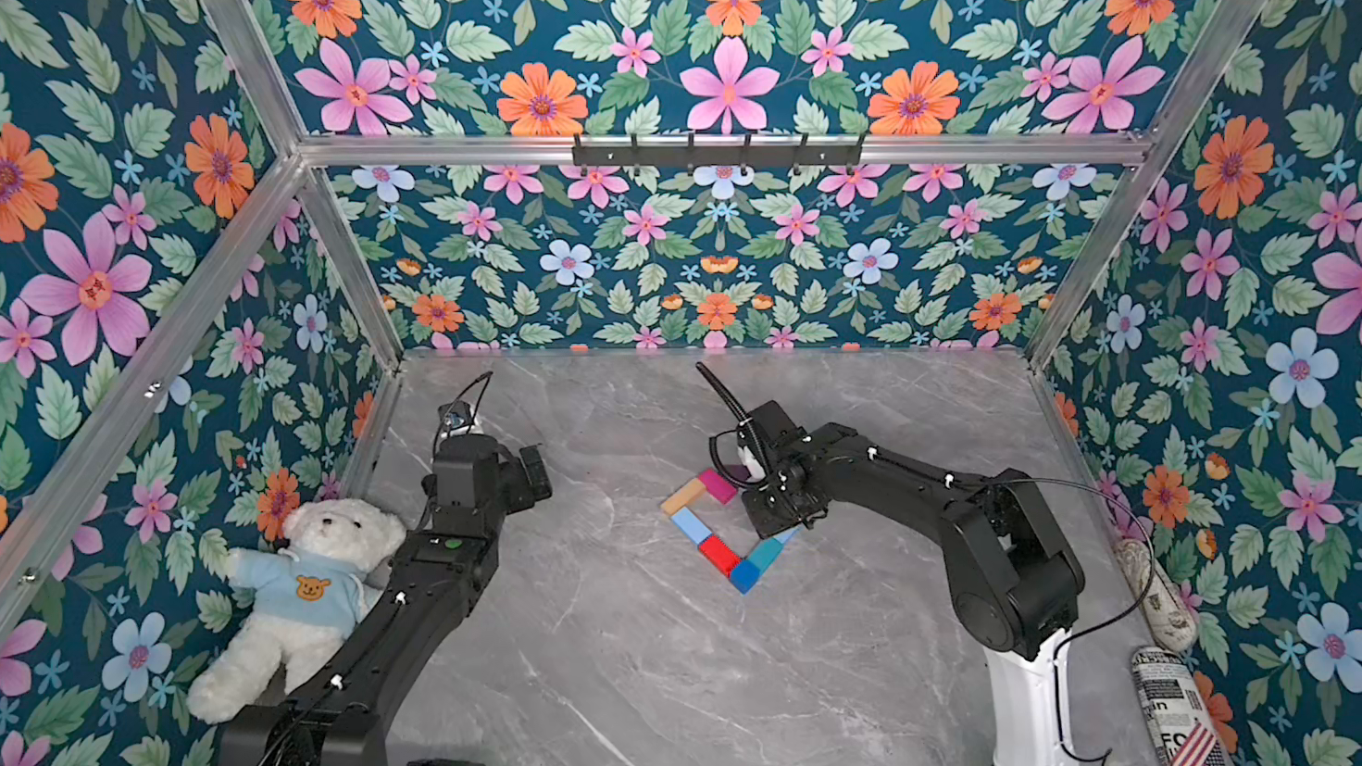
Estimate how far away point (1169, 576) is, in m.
0.94
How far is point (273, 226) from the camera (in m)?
0.93
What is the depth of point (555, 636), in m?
0.91
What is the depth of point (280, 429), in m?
0.96
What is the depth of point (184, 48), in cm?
77.0
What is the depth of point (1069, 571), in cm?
56.3
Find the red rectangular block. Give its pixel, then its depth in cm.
(717, 552), 97.9 cm
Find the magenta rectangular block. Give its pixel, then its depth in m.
(715, 483), 1.029 m
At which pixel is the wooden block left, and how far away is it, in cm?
(693, 489), 103.0 cm
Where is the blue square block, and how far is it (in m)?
(744, 573), 0.946 m
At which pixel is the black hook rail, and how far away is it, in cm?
(589, 148), 93.5 cm
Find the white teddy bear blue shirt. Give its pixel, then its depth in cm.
(302, 591), 84.9 cm
